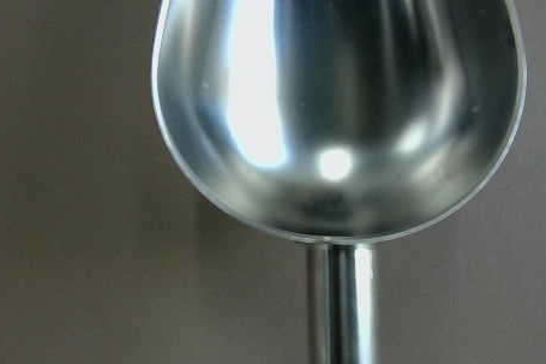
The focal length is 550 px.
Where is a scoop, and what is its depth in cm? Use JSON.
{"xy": [339, 67], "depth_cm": 14.4}
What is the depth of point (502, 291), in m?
0.193
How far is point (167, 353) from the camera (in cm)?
19.6
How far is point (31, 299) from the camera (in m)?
0.198
